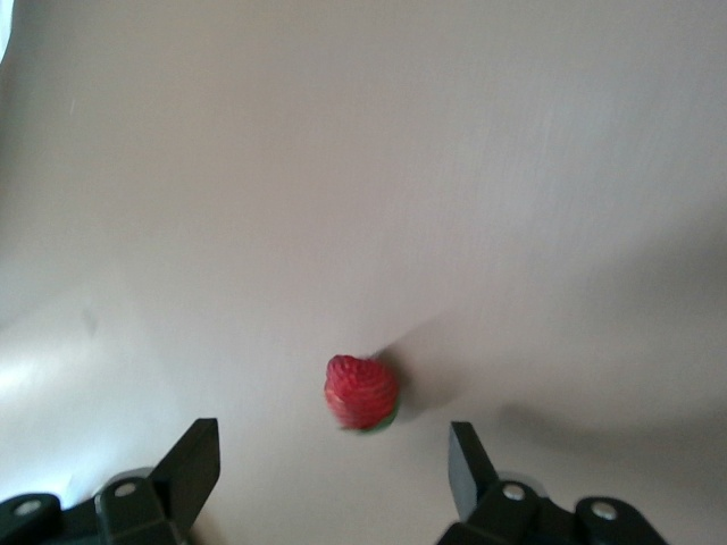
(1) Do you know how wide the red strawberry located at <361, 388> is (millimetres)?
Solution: 32
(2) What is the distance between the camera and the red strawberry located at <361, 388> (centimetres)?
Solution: 18.9
